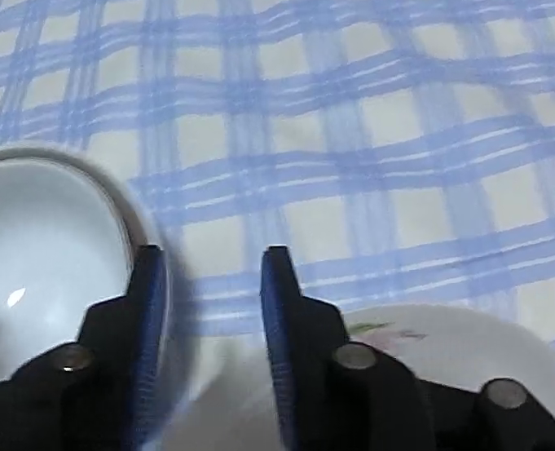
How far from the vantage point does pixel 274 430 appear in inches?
7.48

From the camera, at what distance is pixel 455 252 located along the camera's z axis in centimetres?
22.4

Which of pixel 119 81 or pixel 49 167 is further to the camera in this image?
pixel 119 81

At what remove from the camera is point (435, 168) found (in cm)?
24.1

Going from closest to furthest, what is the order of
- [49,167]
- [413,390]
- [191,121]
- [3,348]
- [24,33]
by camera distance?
[413,390], [49,167], [3,348], [191,121], [24,33]

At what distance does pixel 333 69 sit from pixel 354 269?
0.117 m

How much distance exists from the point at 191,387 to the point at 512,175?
0.591 ft

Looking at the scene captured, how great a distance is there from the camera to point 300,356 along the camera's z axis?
9.1 centimetres

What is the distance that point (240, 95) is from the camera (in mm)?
268

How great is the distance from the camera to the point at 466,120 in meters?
0.244

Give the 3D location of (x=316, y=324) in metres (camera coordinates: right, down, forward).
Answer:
(0.008, 0.020, 0.098)

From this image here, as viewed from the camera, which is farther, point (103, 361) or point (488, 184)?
point (488, 184)

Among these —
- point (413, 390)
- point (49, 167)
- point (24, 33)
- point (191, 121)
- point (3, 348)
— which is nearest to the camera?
point (413, 390)

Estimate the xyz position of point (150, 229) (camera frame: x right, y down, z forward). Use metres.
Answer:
(-0.046, 0.002, 0.181)

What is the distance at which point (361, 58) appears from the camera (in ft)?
0.896

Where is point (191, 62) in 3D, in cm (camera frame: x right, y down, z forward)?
(-5.0, -9.5, 27.9)

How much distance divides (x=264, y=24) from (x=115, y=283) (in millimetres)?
180

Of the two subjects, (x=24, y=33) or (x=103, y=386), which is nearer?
(x=103, y=386)

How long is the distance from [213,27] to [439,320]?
0.217m

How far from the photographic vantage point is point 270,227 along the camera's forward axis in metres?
0.236

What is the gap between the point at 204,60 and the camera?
28.0cm

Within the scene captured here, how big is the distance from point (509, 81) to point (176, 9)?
0.711 feet

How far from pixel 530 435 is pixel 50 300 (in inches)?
8.45
